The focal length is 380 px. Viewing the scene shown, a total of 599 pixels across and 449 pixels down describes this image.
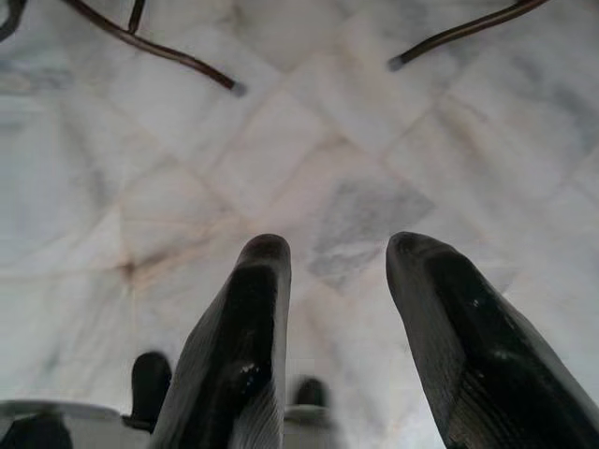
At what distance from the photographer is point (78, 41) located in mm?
924

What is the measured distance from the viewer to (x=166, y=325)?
27.16 inches

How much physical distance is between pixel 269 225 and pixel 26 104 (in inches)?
26.74

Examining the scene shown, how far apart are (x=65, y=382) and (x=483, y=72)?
3.458 feet

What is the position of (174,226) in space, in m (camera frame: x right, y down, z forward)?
(-0.246, 0.013, 0.746)

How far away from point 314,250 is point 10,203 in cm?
68.7

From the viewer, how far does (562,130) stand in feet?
2.693

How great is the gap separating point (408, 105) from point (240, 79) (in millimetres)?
376

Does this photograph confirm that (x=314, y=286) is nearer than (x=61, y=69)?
Yes

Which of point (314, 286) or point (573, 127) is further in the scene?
point (573, 127)

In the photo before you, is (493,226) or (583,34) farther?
(583,34)

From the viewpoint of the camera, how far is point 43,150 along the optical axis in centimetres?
86.6

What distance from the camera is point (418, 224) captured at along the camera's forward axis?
705mm

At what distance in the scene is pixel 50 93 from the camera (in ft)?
2.950

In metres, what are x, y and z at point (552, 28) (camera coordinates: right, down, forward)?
(0.576, -0.436, 0.858)

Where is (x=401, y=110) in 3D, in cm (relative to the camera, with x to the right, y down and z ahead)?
(21.6, -23.3, 80.3)

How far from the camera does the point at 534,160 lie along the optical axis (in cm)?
79.8

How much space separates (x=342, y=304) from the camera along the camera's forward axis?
675mm

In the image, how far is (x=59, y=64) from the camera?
915mm

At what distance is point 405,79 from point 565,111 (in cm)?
35.9

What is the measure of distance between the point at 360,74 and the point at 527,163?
0.402 m
